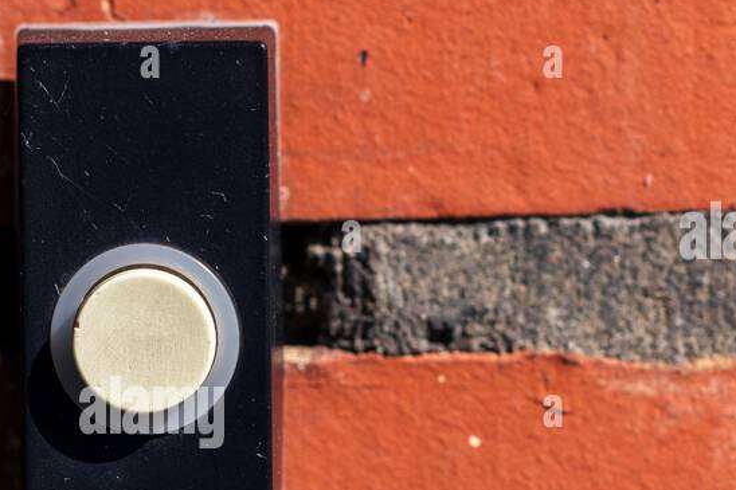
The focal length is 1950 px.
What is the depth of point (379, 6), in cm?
27.7
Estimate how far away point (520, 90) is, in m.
0.277
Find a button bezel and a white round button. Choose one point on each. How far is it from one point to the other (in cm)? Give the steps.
Button bezel: pixel (156, 262), depth ≈ 24.9 cm
White round button: pixel (145, 338), depth ≈ 24.3 cm
Gap across the image ≈ 1.0 cm
Depth gap = 24.9 - 24.3 = 0.6 cm
Straight-line distance = √(gap across the image² + depth gap²) = √(1.0² + 0.6²) = 1.2 cm
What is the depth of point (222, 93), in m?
0.249
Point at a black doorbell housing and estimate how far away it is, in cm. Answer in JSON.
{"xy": [152, 328], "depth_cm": 24.3}
